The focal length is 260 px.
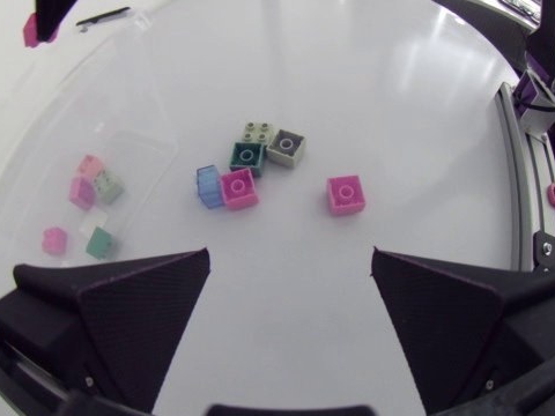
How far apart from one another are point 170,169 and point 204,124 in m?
0.075

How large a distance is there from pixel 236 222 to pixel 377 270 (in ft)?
0.579

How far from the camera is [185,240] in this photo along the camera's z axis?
255mm

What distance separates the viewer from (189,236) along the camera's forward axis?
0.842 ft

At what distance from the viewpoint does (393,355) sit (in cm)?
19.1

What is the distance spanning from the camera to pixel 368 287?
0.220m

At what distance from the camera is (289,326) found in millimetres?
214

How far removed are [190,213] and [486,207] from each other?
1.104 feet

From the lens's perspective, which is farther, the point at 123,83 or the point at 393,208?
the point at 393,208

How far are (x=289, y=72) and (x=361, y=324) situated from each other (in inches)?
13.36

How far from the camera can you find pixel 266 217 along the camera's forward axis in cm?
25.8

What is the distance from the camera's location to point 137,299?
2.38 inches

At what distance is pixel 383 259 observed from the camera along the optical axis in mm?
98

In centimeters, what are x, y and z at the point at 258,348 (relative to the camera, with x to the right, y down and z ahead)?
(-1.8, 12.4, 20.7)

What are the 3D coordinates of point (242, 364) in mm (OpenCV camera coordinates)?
(-32, 139, 202)

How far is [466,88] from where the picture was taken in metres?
0.317

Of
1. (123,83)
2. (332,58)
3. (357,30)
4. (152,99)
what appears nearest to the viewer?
(123,83)

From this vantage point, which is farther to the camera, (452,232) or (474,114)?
(474,114)

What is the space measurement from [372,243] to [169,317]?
20.5 cm

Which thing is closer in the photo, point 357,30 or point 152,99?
point 152,99

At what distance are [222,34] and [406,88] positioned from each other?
358 millimetres

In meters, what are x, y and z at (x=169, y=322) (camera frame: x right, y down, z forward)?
(-0.036, 0.038, 0.075)

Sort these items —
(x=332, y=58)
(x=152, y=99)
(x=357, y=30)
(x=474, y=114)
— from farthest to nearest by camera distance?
(x=357, y=30)
(x=332, y=58)
(x=474, y=114)
(x=152, y=99)
